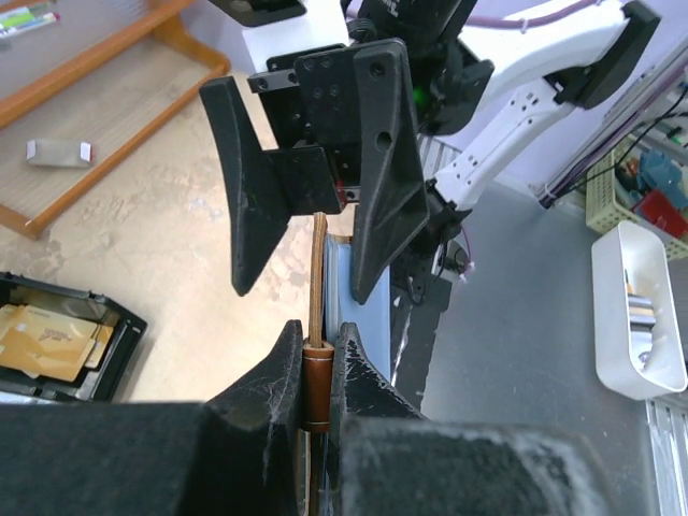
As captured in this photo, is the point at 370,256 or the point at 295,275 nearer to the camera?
the point at 370,256

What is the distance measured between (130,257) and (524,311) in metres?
0.643

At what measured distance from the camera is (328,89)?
223 mm

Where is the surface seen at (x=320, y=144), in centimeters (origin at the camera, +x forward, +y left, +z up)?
(25.0, 1.7, 7.0)

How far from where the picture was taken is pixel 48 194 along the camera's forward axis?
1.983 feet

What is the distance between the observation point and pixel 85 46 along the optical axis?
57.8 centimetres

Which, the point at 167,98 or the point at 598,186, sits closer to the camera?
the point at 167,98

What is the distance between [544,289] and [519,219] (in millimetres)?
161

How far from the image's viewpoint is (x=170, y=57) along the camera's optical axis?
2.694 feet

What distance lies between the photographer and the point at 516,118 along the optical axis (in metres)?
0.525

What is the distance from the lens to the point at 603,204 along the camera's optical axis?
864mm

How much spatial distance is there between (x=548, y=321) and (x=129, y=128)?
801 millimetres

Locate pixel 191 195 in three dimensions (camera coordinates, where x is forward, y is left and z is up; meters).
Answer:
(0.675, 0.255, 0.108)

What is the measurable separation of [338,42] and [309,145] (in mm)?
61

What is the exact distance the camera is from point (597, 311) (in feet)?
2.504

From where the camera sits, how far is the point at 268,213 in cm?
25.7

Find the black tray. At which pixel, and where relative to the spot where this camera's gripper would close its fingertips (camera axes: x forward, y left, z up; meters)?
[124,323], offset (0.354, 0.264, -0.049)

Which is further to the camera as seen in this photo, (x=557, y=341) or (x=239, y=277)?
(x=557, y=341)
